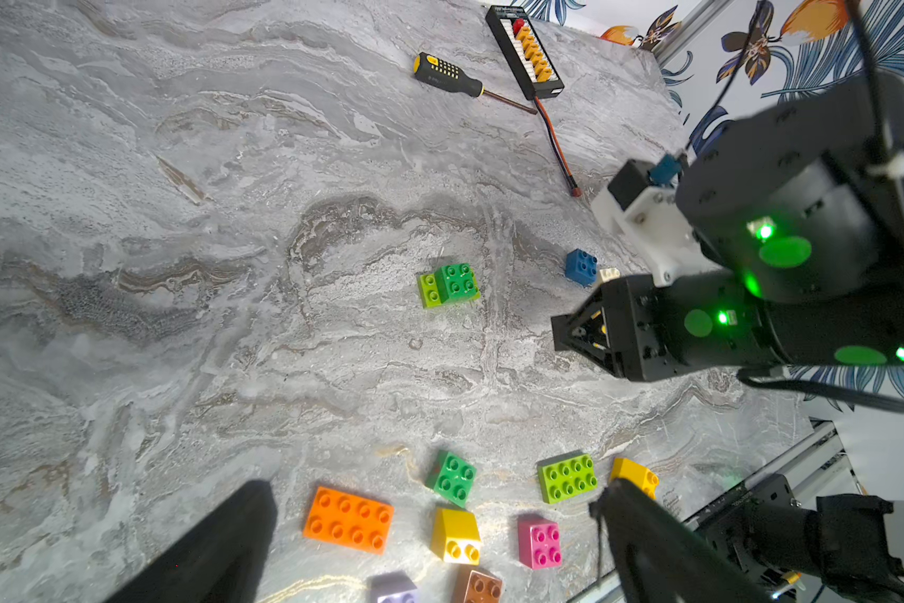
**If the wrist camera rolled 180 degrees about its lens axis, on which side of the blue brick at (580, 269) would the lego at (348, 519) appear, right or left?**
Right

**If the photo were cut vertically halfway between the lime-green brick at (565, 478) and the lego at (348, 519), would the lime-green brick at (565, 478) be on the right or left piece?**
Right

**Cutting a taut straight cable from the camera to each object, which object, the lego at (348, 519) or the blue brick at (580, 269), gets the longer cable?**
The blue brick

**Sorting items by how far they are from the camera, farthest first, does the lego at (348, 519) come after the blue brick at (580, 269)?**
Yes

